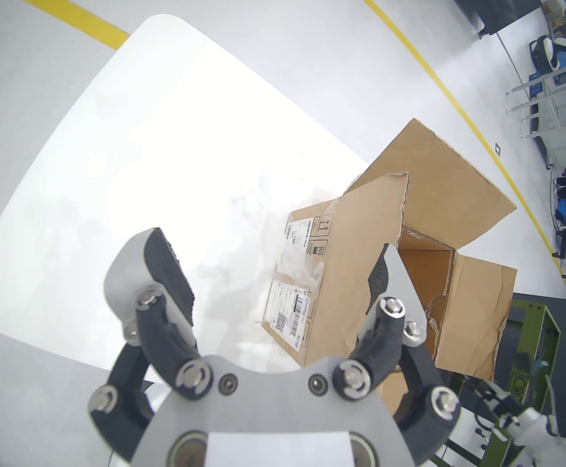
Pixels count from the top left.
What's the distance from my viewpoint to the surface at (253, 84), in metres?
It's roughly 0.417 metres from the lens.
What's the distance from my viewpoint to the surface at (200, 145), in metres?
It's roughly 0.375 metres from the lens.
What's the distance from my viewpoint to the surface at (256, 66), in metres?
It's roughly 1.059 metres from the lens.
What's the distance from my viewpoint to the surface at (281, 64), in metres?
It's roughly 1.116 metres from the lens.
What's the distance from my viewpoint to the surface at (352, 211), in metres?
It's roughly 0.258 metres from the lens.
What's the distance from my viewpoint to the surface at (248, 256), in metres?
It's roughly 0.408 metres from the lens.
